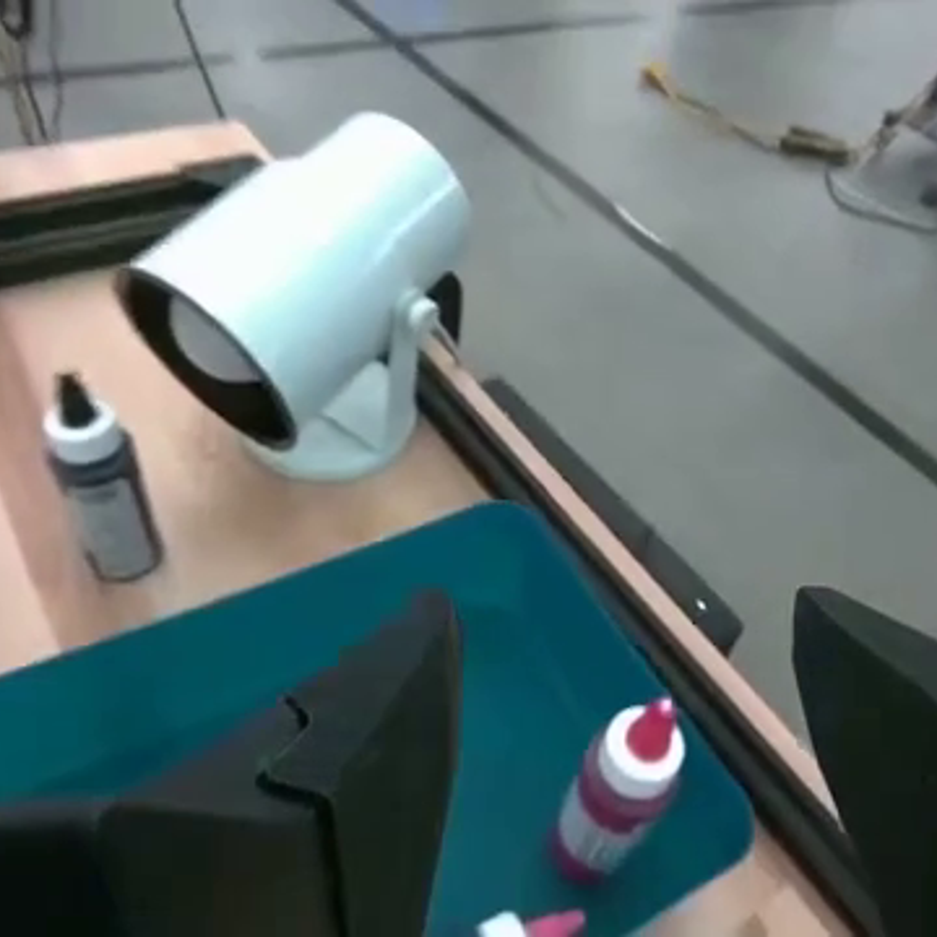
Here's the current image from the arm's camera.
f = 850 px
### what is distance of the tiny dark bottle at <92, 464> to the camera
35.6 cm.

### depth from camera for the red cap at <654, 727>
28.2 cm.

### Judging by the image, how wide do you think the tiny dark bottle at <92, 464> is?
3.2 cm.

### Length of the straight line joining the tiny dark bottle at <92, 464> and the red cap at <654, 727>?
25.6 cm.

